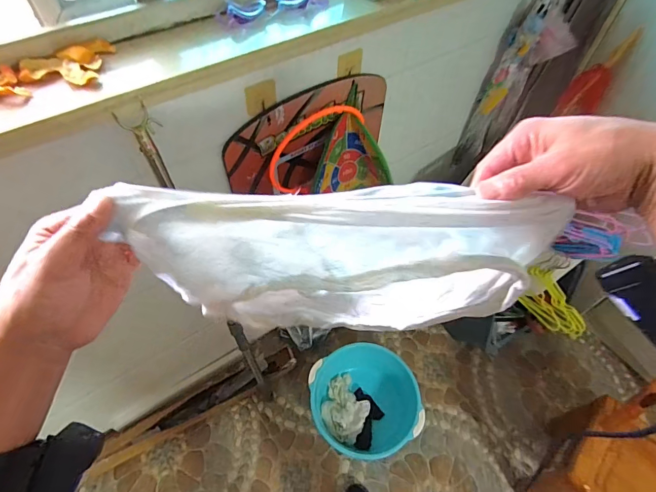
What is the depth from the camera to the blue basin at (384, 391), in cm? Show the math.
Opposite edges: (366, 342), (367, 461)
Real size parallel to the image plane ≈ 39.8 cm
Size in pixels = √((367 − 366)² + (461 − 342)²) = 119 px
Focal length ≈ 390 px
Depth = focal length × real size ÷ size in pixels = 390 × 39.8 ÷ 119 = 130.4 cm
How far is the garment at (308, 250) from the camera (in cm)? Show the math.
Opposite edges: (103, 235), (561, 232)
Real size parallel to the image plane ≈ 40.9 cm
Size in pixels = √((561 − 103)² + (235 − 232)²) = 458 px
Depth = focal length × real size ÷ size in pixels = 390 × 40.9 ÷ 458 = 34.8 cm
